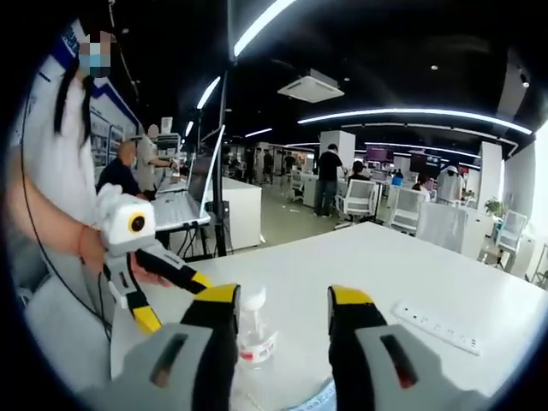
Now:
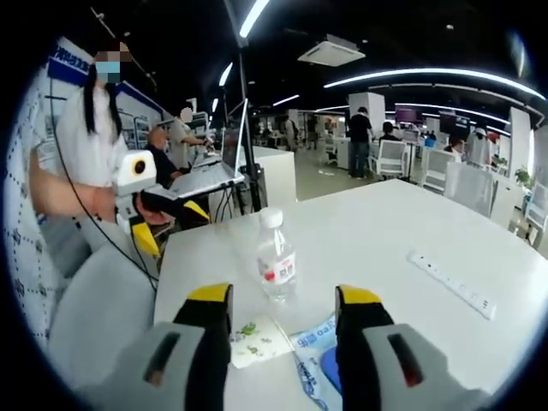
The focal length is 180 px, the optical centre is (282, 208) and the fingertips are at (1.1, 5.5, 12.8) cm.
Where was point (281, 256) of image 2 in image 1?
[262, 339]
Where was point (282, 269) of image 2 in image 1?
[262, 350]
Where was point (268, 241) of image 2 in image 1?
[247, 321]
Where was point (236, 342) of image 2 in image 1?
out of view
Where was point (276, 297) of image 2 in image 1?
[252, 370]
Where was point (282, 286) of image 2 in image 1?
[261, 363]
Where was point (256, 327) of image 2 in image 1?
out of view
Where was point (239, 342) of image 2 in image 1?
out of view
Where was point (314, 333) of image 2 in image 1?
[303, 408]
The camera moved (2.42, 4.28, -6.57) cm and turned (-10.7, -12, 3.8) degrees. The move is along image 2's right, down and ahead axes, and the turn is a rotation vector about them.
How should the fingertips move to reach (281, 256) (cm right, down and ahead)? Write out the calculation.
In image 1: (262, 339)
Lens distortion: too large to triangulate
Depth: about 24.7 cm
Right of the camera: about -0.1 cm
Down from the camera: about 6.8 cm
Offset = (right, down, depth) - fingertips = (-0.1, 6.8, 24.7) - (1.1, 5.5, 12.8) = (-1.2, 1.3, 11.9) cm
Would closing now pinch that exact spot? no
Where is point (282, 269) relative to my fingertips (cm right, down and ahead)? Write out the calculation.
In image 1: (262, 350)
Lens distortion: too large to triangulate
Depth: about 25.2 cm
Right of the camera: about 0.0 cm
Down from the camera: about 8.9 cm
Offset = (right, down, depth) - fingertips = (0.0, 8.9, 25.2) - (1.1, 5.5, 12.8) = (-1.1, 3.4, 12.4) cm
Would closing now pinch that exact spot? no
